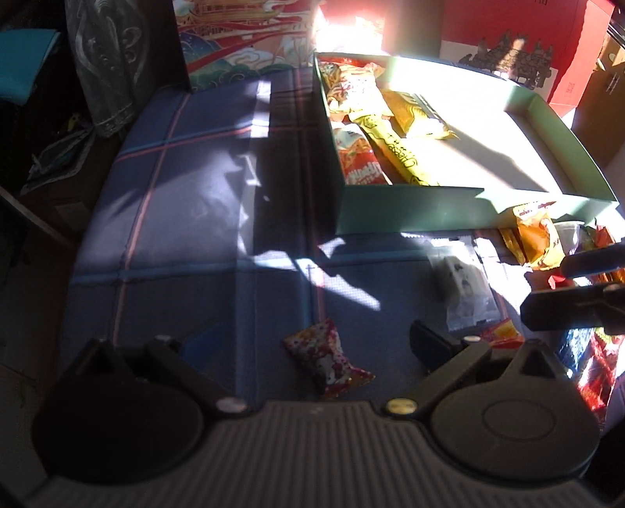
Prompt: Find the distance between the point at x=353, y=360 and the camera. No need to be exact.
Response: The camera is 0.18 m from the point at x=353, y=360.

Prompt: the point at x=127, y=77 further than 0.23 m from cam
Return a boolean.
Response: true

Prompt: Looking at this photo, is the point at x=231, y=73 farther from the camera than the point at x=170, y=161? Return a boolean.
Response: true

